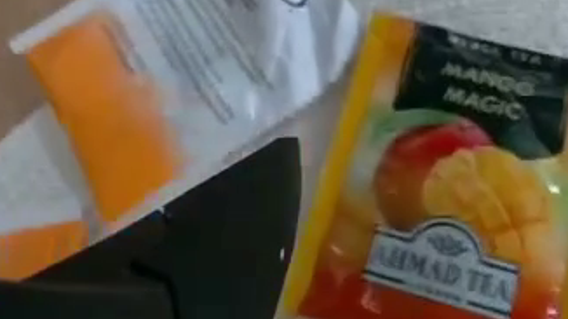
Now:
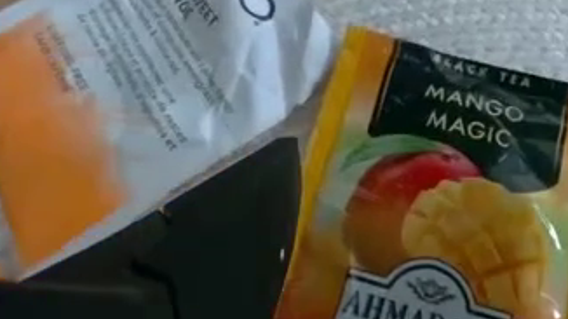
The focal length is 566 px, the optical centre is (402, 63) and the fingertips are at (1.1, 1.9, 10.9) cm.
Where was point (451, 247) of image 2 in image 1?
[465, 207]
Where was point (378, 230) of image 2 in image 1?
[402, 193]
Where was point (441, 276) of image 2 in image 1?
[457, 232]
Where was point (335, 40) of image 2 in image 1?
[362, 24]
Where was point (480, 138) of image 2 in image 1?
[492, 111]
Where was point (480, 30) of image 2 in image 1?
[495, 11]
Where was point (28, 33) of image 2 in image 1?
[95, 24]
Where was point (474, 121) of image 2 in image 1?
[488, 95]
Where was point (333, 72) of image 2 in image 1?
[360, 53]
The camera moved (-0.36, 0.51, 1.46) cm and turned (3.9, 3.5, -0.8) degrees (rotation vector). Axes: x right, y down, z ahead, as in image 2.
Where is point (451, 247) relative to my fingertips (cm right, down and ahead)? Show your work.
Match in image 1: (465, 207)
Lens distortion: small
With the camera's turn undone = (465, 207) rotated by (-3.9, -3.5, 0.8) degrees = (429, 249)
Shift in x = 429 - 451 = -22 px
Pixels from centre = 429 - 402 = 27 px
Depth = (focal length × move right - pixels from centre × move ahead) / shift = (566 × (-0.36) - 27 × 1.46) / (-22) = (-203.76 - 39.42) / (-22) = -243.18 / (-22) = 11.1 cm
Right of the camera = (x - centre x) × depth / focal length = (451 - 402) × 11.1 / 566 = 1.0 cm
Down from the camera = (y - centre y) × depth / focal length = (247 - 63) × 11.1 / 566 = 3.6 cm
From the fingertips = (right, down, depth) - fingertips = (1.0, 3.6, 11.1) - (1.1, 1.9, 10.9) = (-0.1, 1.7, 0.2) cm
If I closed now, would that point be between the fingertips? maybe
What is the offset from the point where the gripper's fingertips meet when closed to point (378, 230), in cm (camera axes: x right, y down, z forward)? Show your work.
Match in image 1: (402, 193)
Lens distortion: small
With the camera's turn undone = (402, 193) rotated by (-3.9, -3.5, 0.8) degrees = (365, 234)
Shift in x = 365 - 378 = -13 px
Pixels from centre = 365 - 402 = -37 px
Depth = (focal length × move right - pixels from centre × move ahead) / shift = (566 × (-0.36) - (-37) × 1.46) / (-13) = (-203.76 - (-54.02)) / (-13) = -149.74 / (-13) = 11.5 cm
Right of the camera = (x - centre x) × depth / focal length = (378 - 402) × 11.5 / 566 = -0.5 cm
Down from the camera = (y - centre y) × depth / focal length = (230 - 63) × 11.5 / 566 = 3.4 cm
From the fingertips = (right, down, depth) - fingertips = (-0.5, 3.4, 11.5) - (1.1, 1.9, 10.9) = (-1.6, 1.5, 0.6) cm
If I closed now, would that point be between the fingertips? maybe
